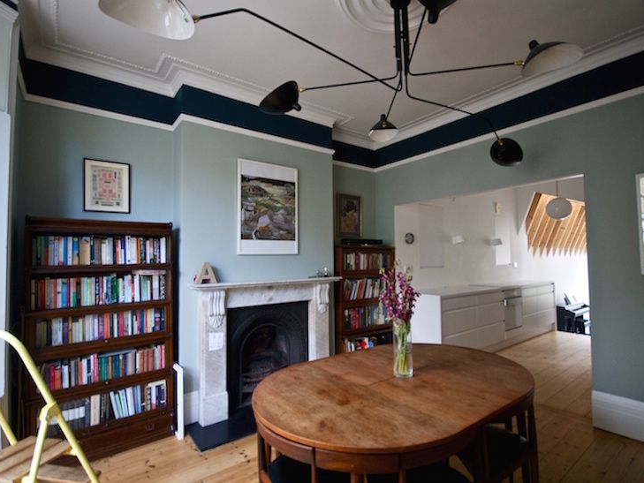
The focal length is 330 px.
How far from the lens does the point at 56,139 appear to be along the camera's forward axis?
2.62m

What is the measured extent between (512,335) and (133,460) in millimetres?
5048

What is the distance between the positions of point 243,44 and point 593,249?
3195mm

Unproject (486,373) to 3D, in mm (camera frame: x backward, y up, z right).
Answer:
(-1643, -677, 848)

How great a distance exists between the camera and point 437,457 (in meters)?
1.08

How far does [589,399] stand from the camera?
300 centimetres

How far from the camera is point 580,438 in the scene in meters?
2.39

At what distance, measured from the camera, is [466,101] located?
130 inches

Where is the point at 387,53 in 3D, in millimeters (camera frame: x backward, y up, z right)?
(-2561, 1486, 521)

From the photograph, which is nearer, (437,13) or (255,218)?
(437,13)

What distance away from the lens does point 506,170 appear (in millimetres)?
3115

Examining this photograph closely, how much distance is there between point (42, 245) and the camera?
7.62 feet

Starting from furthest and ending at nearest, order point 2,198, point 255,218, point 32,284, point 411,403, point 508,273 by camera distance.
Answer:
point 508,273, point 255,218, point 32,284, point 2,198, point 411,403

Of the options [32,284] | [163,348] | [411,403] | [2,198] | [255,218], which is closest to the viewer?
[411,403]

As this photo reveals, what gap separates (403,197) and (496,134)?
1.42m

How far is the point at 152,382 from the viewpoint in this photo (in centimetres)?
262

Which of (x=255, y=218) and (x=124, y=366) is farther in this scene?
(x=255, y=218)

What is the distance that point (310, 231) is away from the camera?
11.7ft

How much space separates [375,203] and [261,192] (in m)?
1.92

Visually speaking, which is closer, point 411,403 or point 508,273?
point 411,403

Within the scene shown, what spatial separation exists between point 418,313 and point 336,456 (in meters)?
3.42

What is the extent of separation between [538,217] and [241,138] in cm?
596

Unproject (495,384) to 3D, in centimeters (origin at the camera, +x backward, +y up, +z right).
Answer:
(-149, -67, 81)
